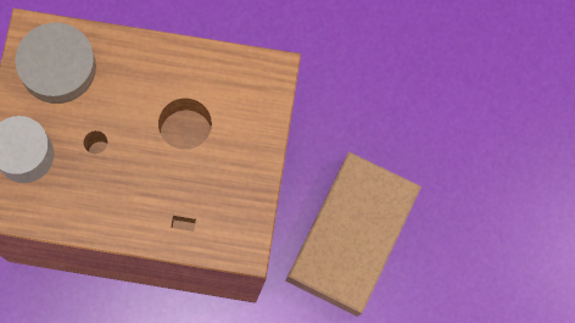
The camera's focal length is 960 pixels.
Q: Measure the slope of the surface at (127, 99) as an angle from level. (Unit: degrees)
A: 0
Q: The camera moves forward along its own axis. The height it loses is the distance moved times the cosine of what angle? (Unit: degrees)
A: 15
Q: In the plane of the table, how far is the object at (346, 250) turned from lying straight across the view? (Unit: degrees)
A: 64
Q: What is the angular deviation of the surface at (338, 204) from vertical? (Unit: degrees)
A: 90
